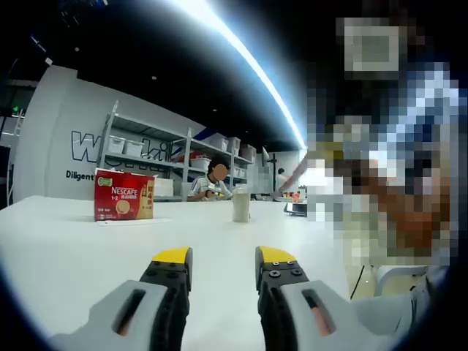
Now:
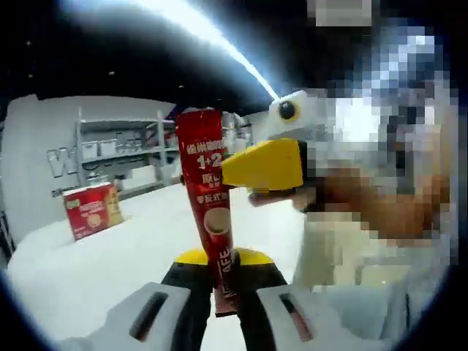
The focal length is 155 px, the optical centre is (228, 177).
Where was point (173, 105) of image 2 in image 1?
[203, 127]
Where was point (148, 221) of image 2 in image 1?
[182, 224]
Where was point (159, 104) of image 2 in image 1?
[190, 123]
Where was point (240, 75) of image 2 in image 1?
[272, 111]
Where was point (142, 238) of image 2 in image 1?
[181, 236]
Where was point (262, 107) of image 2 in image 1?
[286, 146]
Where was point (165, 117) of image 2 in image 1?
[193, 136]
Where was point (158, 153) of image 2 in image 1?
[180, 170]
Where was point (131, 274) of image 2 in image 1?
hidden
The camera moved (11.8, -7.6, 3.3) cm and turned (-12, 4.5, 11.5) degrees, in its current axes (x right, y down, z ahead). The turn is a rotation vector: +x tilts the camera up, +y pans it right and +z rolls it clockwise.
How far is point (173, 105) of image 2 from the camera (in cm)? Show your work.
Match in image 1: (203, 127)
Lens distortion: too large to triangulate
Depth by eye ≈ 361.2 cm
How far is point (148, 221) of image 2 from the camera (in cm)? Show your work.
Match in image 1: (182, 224)
Lens distortion: too large to triangulate
Depth by eye ≈ 51.9 cm
